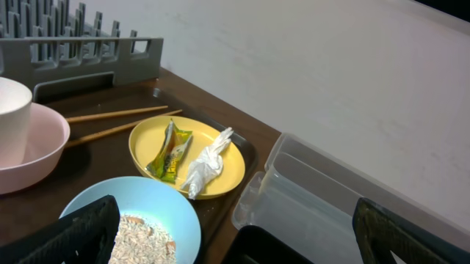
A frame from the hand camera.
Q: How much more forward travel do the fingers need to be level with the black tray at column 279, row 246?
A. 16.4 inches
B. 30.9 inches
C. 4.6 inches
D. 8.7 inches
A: C.
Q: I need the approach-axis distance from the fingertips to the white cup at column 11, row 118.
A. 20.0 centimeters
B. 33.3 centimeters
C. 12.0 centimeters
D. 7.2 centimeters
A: C.
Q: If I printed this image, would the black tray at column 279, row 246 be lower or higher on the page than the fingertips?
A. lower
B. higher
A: A.
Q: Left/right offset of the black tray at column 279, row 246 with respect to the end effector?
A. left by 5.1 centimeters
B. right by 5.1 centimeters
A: B.
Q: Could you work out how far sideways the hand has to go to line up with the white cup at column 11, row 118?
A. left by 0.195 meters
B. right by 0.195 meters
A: A.
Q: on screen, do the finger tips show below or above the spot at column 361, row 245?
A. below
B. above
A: B.
